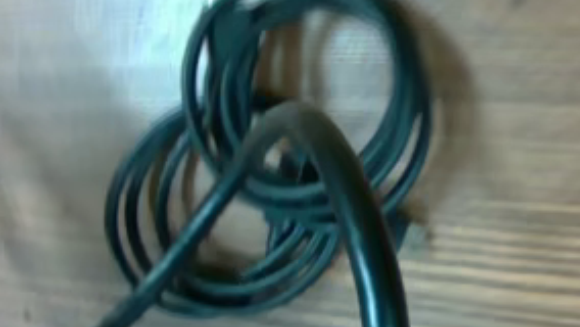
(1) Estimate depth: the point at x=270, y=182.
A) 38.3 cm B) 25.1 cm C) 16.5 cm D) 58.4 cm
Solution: B)
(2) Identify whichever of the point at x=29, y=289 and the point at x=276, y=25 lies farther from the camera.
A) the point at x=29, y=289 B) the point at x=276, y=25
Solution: A)
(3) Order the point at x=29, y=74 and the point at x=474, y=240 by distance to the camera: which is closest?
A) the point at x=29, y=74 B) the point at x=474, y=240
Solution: B)
